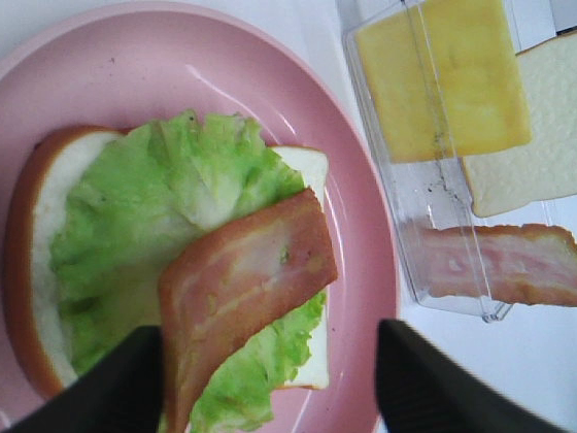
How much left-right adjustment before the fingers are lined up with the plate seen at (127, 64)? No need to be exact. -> Left by 5 centimeters
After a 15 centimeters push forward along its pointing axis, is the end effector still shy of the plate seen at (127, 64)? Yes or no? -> No
